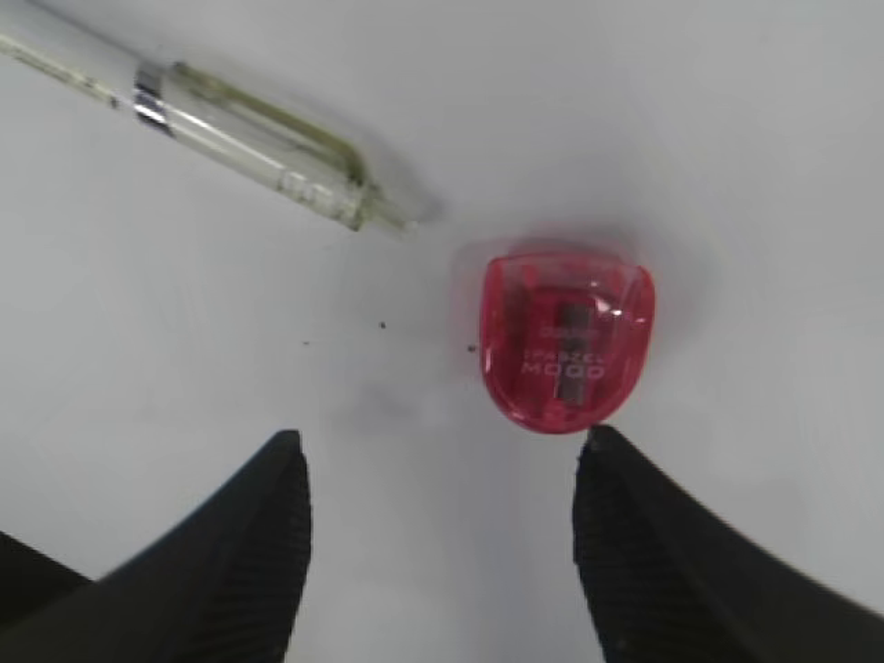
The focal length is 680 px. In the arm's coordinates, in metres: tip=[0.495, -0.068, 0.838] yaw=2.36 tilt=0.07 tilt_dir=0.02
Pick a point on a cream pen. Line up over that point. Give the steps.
Cream pen: at (278, 148)
Going straight down, the gripper lands at: (445, 316)
Offset right in the image ≈ -0.035 m
Offset up in the image ≈ 0.041 m
Image right, in the arm's axes = (cos(yaw), sin(yaw)) = (cos(2.36), sin(2.36)) = (-0.710, 0.704)
Image up, in the arm's axes = (-sin(yaw), cos(yaw)) = (-0.704, -0.710)
Move = offset right × image right + offset up × image up = -0.035 × (-0.710, 0.704) + 0.041 × (-0.704, -0.710) = (-0.004, -0.054) m
New position = tip + move = (0.495, -0.068) + (-0.004, -0.054) = (0.491, -0.122) m
Length of the move = √((-0.004)² + (-0.054)²) = 0.054 m
Lined up already (within 0.02 m)? 0.054 ≥ 0.02, so no
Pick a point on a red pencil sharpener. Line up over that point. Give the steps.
Red pencil sharpener: at (567, 316)
Going straight down, the gripper lands at: (445, 316)
Offset right in the image ≈ 0.026 m
Offset up in the image ≈ 0.009 m
Image right, in the arm's axes = (cos(yaw), sin(yaw)) = (cos(2.36), sin(2.36)) = (-0.710, 0.704)
Image up, in the arm's axes = (-sin(yaw), cos(yaw)) = (-0.704, -0.710)
Move = offset right × image right + offset up × image up = 0.026 × (-0.710, 0.704) + 0.009 × (-0.704, -0.710) = (-0.025, 0.012) m
New position = tip + move = (0.495, -0.068) + (-0.025, 0.012) = (0.470, -0.056) m
Length of the move = √((-0.025)² + 0.012²) = 0.028 m
Lined up already (within 0.02 m)? 0.028 ≥ 0.02, so no
